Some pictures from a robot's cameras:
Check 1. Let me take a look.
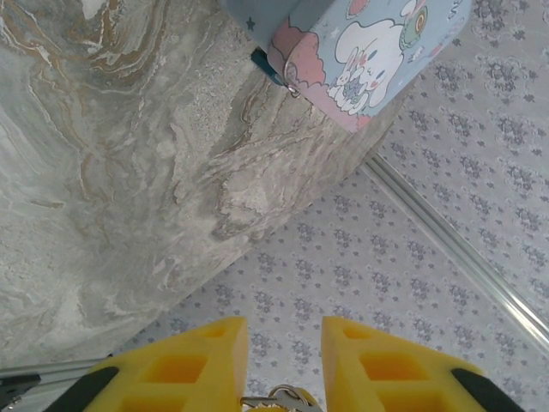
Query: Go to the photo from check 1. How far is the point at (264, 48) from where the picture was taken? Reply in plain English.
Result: About 0.173 m from the camera.
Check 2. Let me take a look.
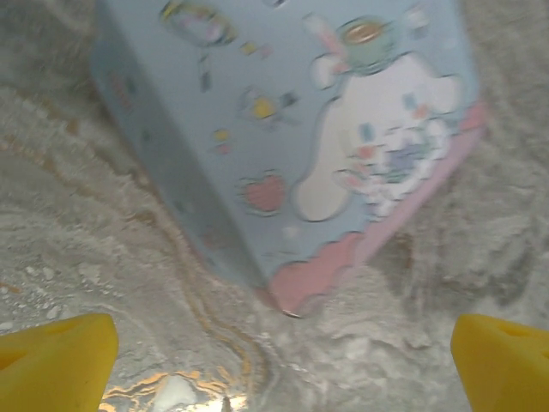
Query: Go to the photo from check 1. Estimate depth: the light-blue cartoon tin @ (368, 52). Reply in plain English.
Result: Maybe 0.206 m.
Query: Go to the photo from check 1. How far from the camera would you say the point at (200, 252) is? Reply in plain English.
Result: Somewhere near 0.519 m.
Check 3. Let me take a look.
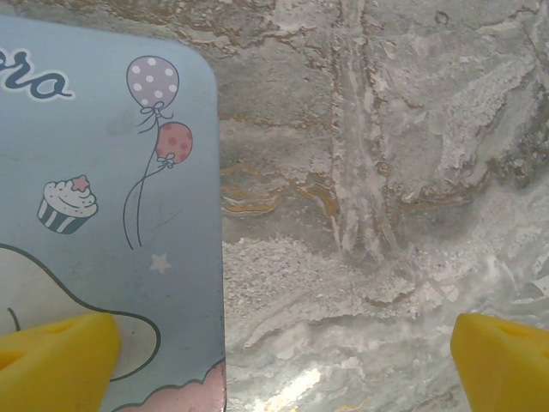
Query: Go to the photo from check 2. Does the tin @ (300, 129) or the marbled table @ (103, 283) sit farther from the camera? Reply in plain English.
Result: I'd go with the marbled table.
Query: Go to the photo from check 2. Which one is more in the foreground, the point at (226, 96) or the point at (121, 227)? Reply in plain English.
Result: The point at (226, 96) is closer to the camera.
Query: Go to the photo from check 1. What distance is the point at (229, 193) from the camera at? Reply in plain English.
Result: 0.424 m from the camera.
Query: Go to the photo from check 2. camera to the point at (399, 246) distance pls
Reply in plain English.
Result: Roughly 0.272 m from the viewpoint.
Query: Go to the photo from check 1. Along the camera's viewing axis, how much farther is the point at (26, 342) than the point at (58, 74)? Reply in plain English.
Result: About 0.202 m.
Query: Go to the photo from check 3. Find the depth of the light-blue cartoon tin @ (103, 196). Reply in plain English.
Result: Depth: 0.096 m.
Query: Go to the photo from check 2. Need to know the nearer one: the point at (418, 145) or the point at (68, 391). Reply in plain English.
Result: Looks like the point at (68, 391).
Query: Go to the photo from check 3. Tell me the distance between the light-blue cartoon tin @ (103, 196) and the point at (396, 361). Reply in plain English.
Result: 0.204 m or so.
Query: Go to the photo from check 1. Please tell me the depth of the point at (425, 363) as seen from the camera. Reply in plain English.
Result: Maybe 0.064 m.
